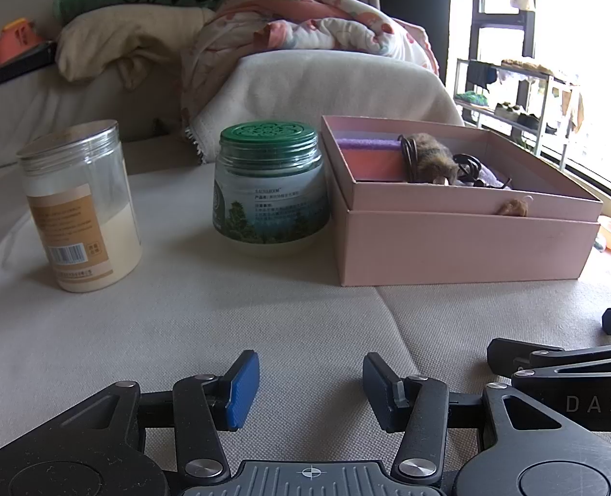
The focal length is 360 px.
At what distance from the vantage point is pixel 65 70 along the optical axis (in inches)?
28.31

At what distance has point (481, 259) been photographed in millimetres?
217

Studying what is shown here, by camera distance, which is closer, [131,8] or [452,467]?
[452,467]

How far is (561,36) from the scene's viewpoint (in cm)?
169.7

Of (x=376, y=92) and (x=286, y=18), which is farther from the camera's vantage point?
(x=286, y=18)

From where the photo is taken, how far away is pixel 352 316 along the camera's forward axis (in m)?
0.201

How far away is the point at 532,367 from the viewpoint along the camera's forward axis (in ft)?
0.412

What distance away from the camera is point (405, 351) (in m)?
0.178

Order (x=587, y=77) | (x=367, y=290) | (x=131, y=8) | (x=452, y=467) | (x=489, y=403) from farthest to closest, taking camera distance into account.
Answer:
(x=587, y=77) → (x=131, y=8) → (x=367, y=290) → (x=452, y=467) → (x=489, y=403)

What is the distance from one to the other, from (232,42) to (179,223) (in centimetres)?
47.4

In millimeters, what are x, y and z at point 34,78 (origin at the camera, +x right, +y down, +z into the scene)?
(-776, -506, 740)

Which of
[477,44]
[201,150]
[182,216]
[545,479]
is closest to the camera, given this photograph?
[545,479]

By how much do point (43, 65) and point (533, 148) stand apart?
231.8 centimetres

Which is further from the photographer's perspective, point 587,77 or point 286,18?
point 587,77

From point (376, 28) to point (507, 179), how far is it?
359mm

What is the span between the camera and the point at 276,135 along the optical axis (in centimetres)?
22.7

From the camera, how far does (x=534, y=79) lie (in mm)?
1786

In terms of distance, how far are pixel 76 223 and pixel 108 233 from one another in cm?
2.4

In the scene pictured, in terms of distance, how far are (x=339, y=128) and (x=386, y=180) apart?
0.357 feet

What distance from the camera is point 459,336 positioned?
0.186 meters

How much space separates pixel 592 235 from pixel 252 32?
62.1cm

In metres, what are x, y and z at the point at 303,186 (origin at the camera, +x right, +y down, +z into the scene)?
(-0.001, -0.039, 0.231)

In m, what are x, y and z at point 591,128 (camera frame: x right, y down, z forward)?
(1.793, -0.798, 1.667)
